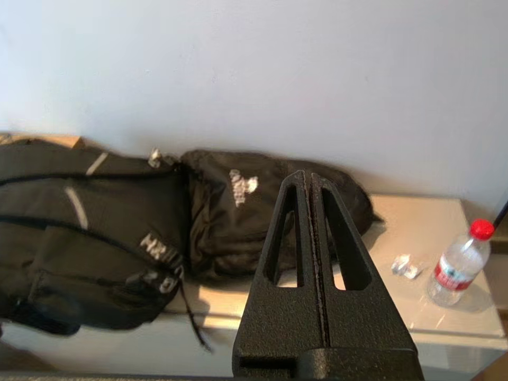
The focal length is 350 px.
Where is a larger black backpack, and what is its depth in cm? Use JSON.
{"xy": [65, 218], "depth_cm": 52.8}
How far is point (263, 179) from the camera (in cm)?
72.2
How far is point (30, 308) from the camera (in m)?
0.531
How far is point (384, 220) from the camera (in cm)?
77.7
